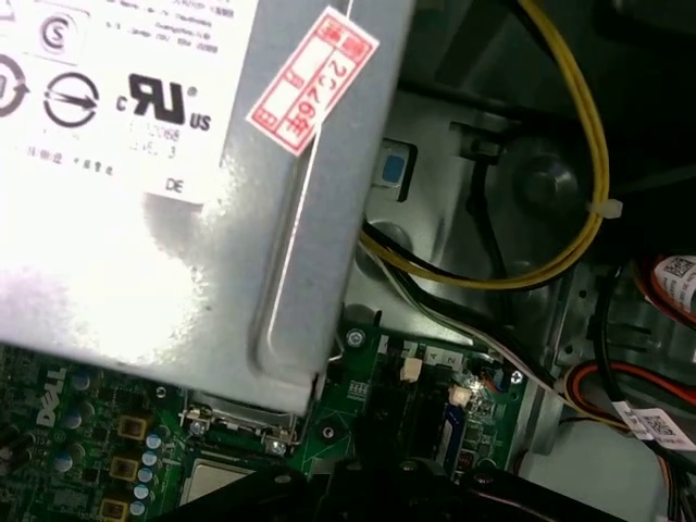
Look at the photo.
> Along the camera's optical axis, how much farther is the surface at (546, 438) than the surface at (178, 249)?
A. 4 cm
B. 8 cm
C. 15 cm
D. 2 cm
C
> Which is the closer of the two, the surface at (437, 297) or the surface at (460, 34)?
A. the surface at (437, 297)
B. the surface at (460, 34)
B
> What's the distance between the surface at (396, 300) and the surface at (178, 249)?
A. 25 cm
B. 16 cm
B
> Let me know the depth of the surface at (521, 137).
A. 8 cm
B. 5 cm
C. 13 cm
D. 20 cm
D
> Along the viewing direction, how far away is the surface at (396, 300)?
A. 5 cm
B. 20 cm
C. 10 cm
B
